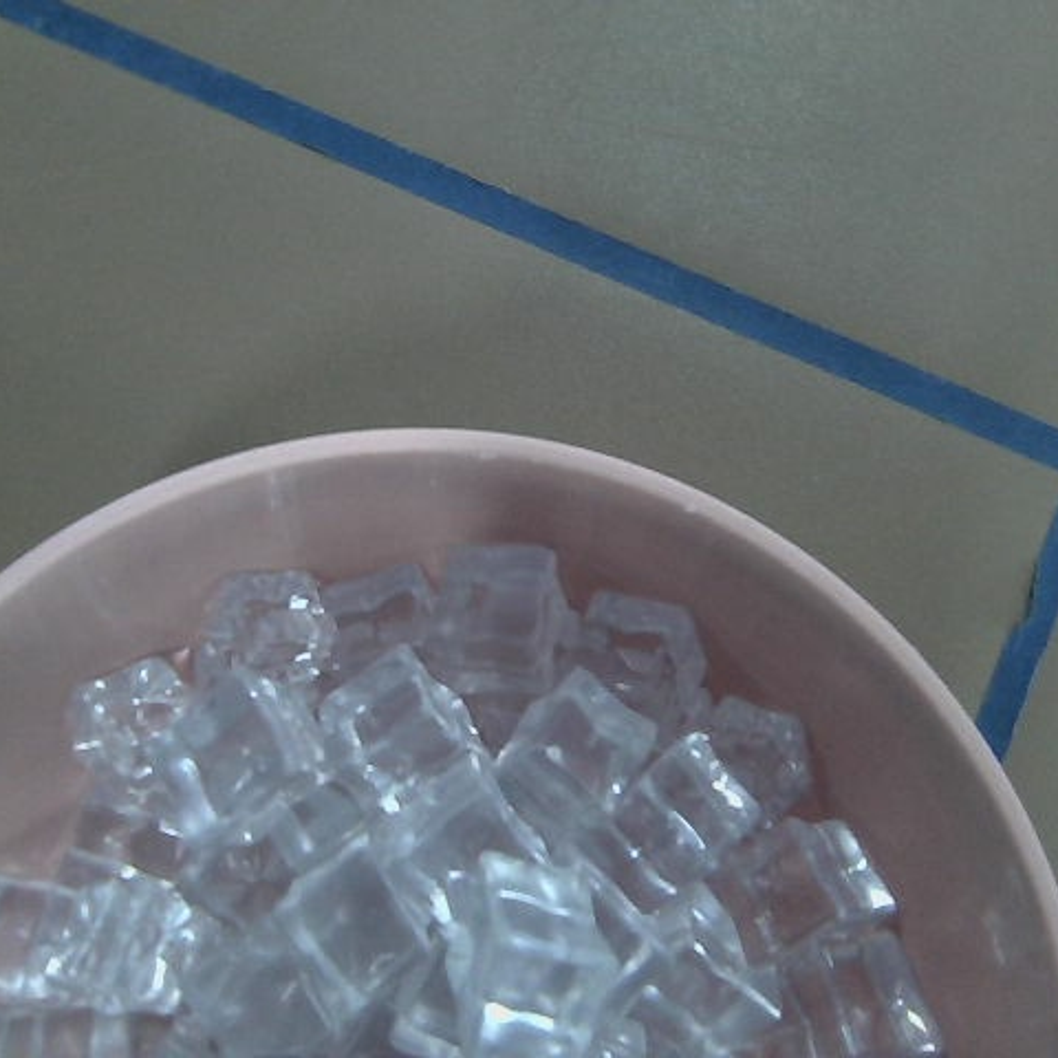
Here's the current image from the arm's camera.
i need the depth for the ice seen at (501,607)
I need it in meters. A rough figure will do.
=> Approx. 0.20m.
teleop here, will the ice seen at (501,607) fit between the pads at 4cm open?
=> Yes.
